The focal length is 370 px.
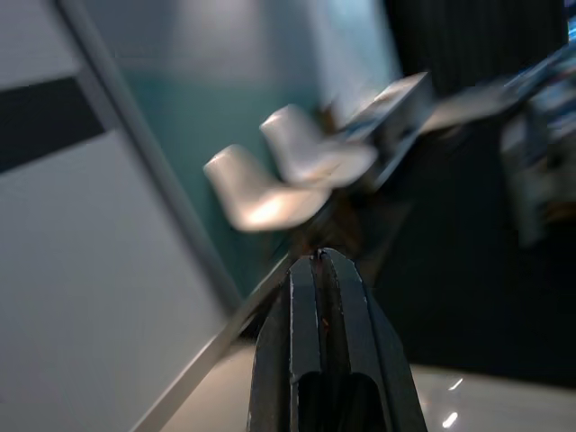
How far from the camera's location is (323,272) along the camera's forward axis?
90 mm

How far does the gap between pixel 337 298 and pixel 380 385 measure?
0.066ft

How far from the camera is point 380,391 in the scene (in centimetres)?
6.6

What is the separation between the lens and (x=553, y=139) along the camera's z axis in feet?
3.252

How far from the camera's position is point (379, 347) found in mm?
72

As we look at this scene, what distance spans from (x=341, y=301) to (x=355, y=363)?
0.014 m

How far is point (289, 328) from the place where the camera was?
0.251ft

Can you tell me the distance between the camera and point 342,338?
0.072m

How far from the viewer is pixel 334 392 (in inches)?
2.63

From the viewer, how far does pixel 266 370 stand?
71mm

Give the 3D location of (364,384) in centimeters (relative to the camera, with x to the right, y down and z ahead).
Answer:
(1.4, 3.2, 6.6)

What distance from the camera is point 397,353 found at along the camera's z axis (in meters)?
0.073

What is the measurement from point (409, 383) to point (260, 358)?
0.029 meters

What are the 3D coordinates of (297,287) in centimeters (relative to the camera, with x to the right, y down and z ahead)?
(0.3, 1.8, 8.7)

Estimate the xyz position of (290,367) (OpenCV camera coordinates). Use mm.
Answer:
(1, 30, 69)
